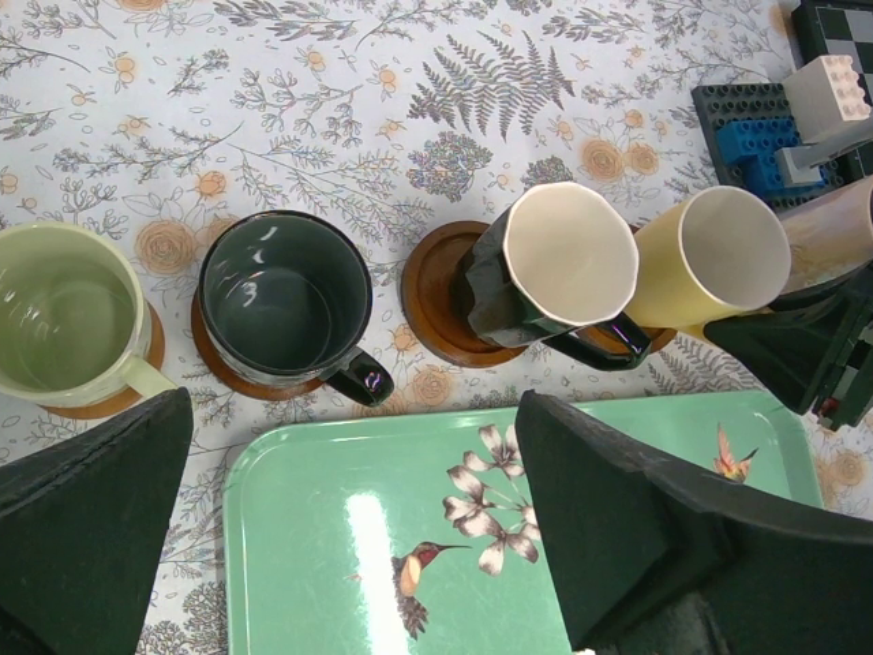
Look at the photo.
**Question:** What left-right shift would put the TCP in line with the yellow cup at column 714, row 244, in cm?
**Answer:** 24.6 cm to the right

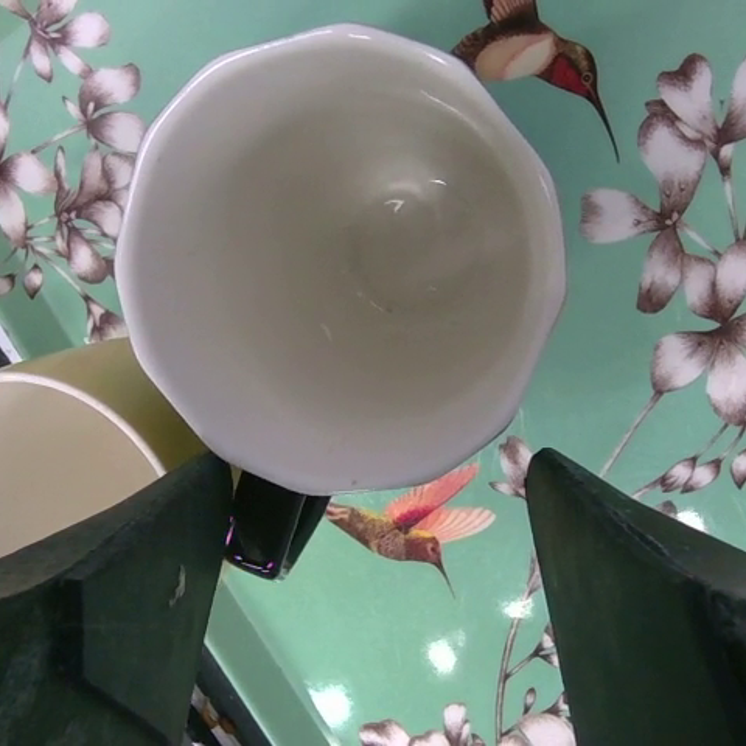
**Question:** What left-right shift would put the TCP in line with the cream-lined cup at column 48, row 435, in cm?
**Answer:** 9.7 cm to the left

